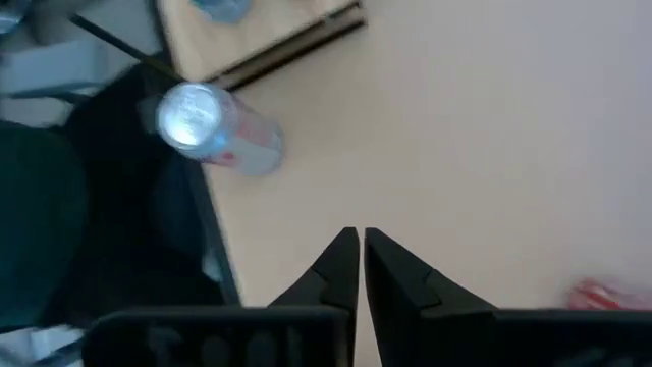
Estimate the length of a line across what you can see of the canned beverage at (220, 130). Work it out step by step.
Real size ≈ 5.6 cm
Edge pixels: (210, 162), (232, 96)
Size in pixels = sqrt((232 - 210)^2 + (162 - 96)^2) = 70 px
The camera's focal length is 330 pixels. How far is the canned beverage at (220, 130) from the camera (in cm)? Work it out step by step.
Distance from the camera = focal length * real size / size in pixels = 330 * 5.6 / 70 = 26.4 cm
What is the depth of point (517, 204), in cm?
29.5
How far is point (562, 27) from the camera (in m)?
0.30
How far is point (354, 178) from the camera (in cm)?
33.7
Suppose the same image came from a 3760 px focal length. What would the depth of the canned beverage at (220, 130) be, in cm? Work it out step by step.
Distance from the camera = focal length * real size / size in pixels = 3760 * 5.6 / 70 = 300.8 cm
